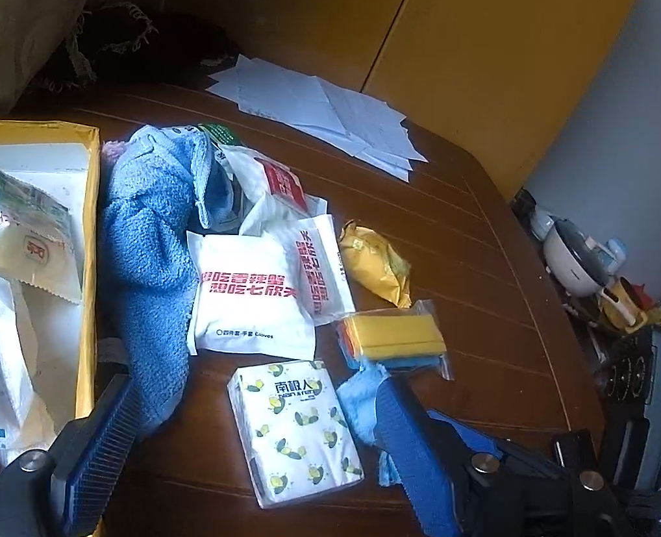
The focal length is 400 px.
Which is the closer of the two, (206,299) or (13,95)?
(206,299)

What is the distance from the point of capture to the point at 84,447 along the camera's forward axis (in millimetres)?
68

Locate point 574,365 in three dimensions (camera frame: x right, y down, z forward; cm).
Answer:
(30.6, 11.4, 41.6)

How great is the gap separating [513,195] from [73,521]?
3.187 ft

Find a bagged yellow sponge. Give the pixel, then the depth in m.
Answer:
(395, 336), 0.262 m

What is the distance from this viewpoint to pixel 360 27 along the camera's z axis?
61.4 centimetres

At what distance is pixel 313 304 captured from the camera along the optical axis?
261 millimetres

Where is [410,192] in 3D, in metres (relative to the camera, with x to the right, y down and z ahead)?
(0.102, -0.095, 0.493)

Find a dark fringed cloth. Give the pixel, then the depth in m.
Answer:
(134, 41), 0.407 m

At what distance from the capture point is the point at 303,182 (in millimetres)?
395

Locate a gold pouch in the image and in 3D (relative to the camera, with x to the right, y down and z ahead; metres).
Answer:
[375, 264], at (0.035, -0.003, 0.304)

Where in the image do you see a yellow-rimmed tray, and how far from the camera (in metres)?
(89, 241), 0.172 metres

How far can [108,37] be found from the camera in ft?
1.245

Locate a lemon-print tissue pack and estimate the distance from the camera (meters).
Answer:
[298,430], 0.183 meters

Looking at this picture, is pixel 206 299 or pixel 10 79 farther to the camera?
pixel 10 79

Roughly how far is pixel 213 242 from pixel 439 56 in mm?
630

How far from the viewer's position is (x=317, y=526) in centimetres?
17.6

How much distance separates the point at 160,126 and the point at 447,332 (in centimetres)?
34.0

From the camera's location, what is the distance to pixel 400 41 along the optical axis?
632 mm

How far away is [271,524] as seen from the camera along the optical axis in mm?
167

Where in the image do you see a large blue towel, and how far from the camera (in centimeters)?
(149, 268), 20.3 centimeters

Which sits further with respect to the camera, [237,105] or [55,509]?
[237,105]

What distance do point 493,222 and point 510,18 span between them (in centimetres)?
40.2
